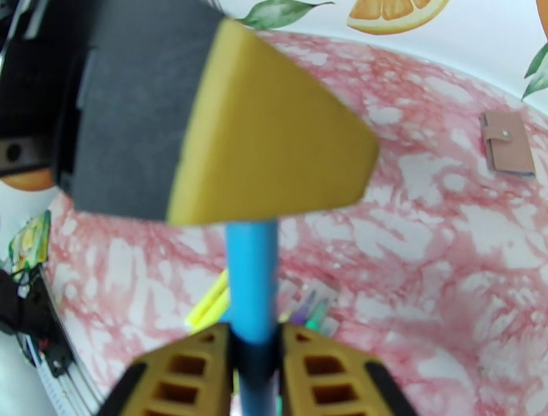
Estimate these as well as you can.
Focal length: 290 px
For the blue pen seen at column 253, row 273 versus the spot at column 424, row 85, closer to the camera is the blue pen seen at column 253, row 273.
The spot at column 179, row 241 appears at a camera distance of 34.3 cm.
In this image, the spot at column 178, row 278 is behind the spot at column 249, row 293 by roughly 24.2 cm.
The depth of the spot at column 461, row 117 is 30.5 cm.
